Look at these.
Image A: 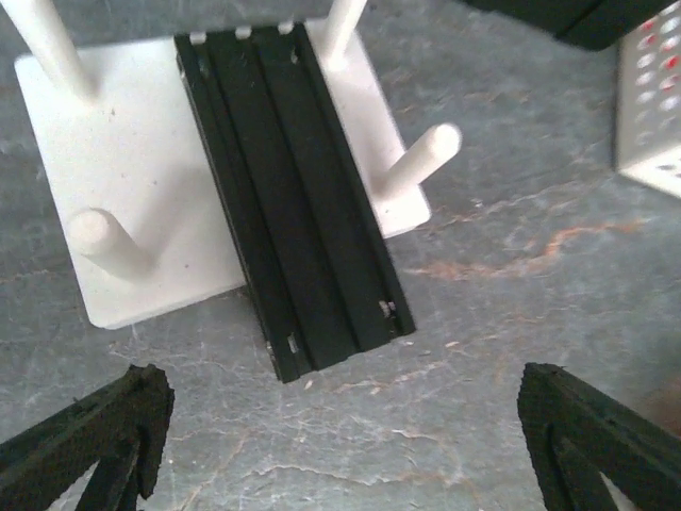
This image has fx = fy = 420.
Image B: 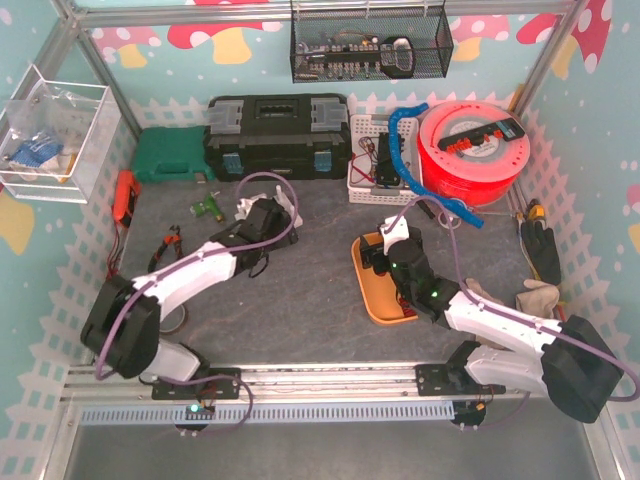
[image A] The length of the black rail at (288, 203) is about 0.153m.
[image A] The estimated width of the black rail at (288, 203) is 0.060m.
